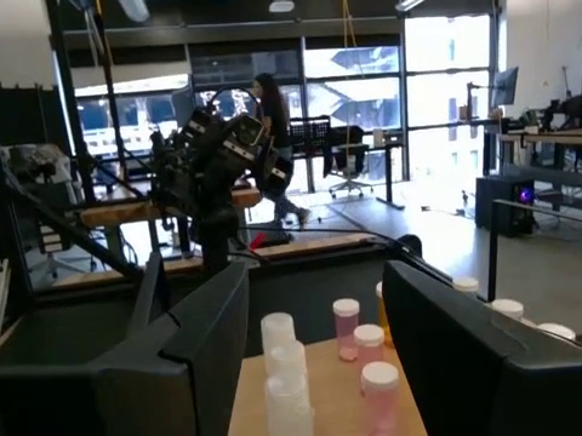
[request] How far from the camera would you say the surface at [506, 170] is?
[reply] approx. 306 cm
[request] i need the depth for the surface at [234, 30]
[reply] approx. 372 cm
[request] Depth of the surface at [502, 27] from the viewer?
[reply] approx. 368 cm
[request] Can you tell how far the surface at [460, 393] is from the camera?
[reply] approx. 7 cm
[request] the depth at the surface at [209, 47]?
[reply] approx. 369 cm
